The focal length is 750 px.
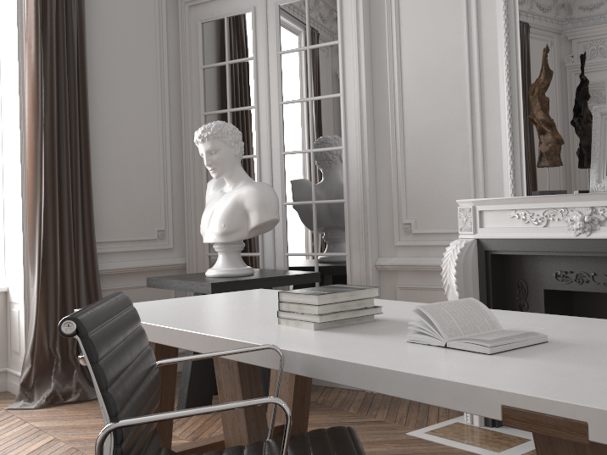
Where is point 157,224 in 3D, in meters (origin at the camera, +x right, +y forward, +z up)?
(-1.04, 5.43, 0.02)

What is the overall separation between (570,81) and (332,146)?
1557 millimetres

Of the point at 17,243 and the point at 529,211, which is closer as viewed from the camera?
the point at 529,211

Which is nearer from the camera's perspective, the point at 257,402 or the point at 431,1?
the point at 257,402

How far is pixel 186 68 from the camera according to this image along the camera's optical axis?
5.41 meters

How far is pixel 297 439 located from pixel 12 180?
3740 millimetres

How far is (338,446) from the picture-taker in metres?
1.74

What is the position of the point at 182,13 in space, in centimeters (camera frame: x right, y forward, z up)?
(-87, 543, 155)

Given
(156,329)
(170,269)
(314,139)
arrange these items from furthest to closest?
(170,269)
(314,139)
(156,329)

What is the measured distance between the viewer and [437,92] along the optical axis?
14.2 ft

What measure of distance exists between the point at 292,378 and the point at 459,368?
160 centimetres

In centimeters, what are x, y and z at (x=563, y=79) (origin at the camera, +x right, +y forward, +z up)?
(133, 373, 76)

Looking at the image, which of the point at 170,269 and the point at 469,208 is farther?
the point at 170,269

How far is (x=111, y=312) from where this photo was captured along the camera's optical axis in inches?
63.5

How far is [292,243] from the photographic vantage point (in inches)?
194

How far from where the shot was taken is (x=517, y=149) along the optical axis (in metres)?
3.96

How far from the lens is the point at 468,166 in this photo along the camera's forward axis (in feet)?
13.9

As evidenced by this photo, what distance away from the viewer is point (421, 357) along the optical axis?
174 cm

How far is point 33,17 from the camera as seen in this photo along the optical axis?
4.80m

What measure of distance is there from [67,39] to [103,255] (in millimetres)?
1454

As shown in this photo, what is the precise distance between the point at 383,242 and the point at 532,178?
105 cm

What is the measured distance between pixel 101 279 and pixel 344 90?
2.09 metres

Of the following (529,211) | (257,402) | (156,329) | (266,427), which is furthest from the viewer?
(529,211)
